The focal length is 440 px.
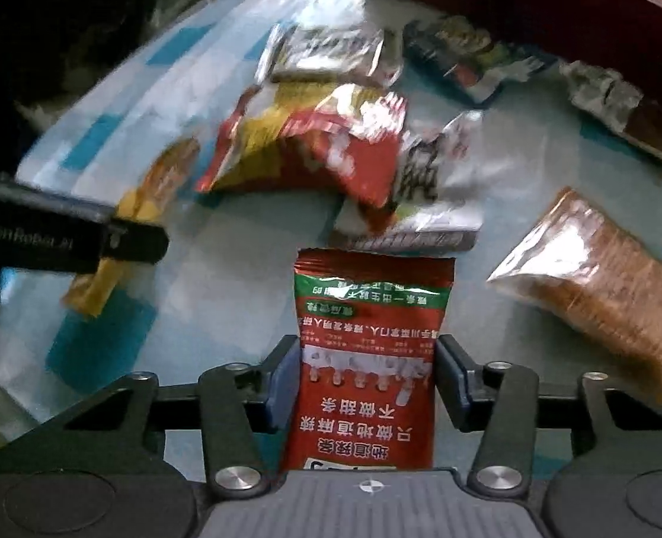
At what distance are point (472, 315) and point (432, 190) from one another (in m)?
0.057

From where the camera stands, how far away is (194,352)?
18.4 cm

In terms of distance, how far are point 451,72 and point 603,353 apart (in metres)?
0.174

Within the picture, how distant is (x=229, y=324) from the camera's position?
0.187m

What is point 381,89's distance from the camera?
8.90 inches

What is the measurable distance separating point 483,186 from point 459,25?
0.456ft

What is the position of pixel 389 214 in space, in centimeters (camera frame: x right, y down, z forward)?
(2.5, -2.3, 18.9)

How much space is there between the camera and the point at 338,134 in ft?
0.632

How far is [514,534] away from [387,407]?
8.2 centimetres

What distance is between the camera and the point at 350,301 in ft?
0.456

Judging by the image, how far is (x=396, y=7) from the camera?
28.6 cm

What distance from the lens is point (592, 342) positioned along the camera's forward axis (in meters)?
0.160

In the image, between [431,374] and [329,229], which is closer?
[431,374]

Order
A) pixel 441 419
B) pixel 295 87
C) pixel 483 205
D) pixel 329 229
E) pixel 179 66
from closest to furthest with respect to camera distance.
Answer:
pixel 441 419, pixel 483 205, pixel 329 229, pixel 295 87, pixel 179 66

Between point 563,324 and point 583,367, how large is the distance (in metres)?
0.020

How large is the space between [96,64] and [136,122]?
0.289 meters

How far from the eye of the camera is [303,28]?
252mm

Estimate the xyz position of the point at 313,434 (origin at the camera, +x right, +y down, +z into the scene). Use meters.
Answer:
(-0.006, 0.049, 0.125)

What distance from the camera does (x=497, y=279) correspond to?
0.514ft

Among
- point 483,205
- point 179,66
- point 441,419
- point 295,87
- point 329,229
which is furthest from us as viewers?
point 179,66

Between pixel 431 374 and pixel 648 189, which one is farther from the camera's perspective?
pixel 648 189

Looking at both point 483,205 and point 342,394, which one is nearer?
point 342,394

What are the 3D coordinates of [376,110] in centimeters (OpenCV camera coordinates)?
(2.2, -7.8, 20.6)
